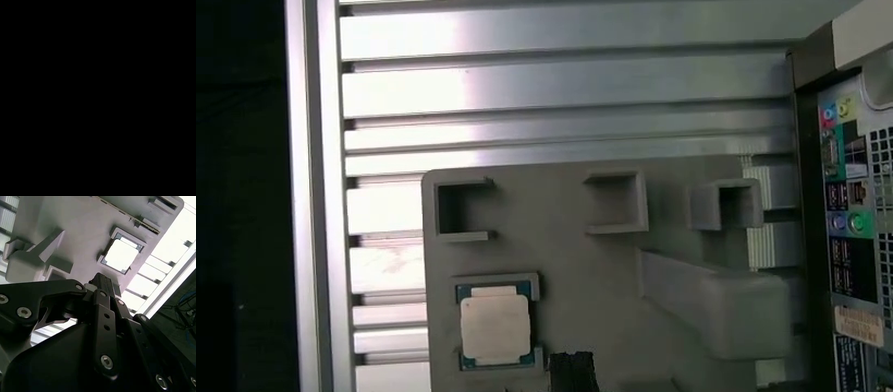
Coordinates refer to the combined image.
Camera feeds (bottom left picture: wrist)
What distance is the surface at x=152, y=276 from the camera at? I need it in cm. About 30.3cm.
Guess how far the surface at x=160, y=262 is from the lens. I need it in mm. About 287mm.
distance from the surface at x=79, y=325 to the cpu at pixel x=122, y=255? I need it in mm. About 192mm.
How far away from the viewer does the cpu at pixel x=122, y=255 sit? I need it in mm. About 258mm.
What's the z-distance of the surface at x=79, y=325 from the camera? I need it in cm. About 8.9cm.
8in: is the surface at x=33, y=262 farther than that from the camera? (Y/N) N.
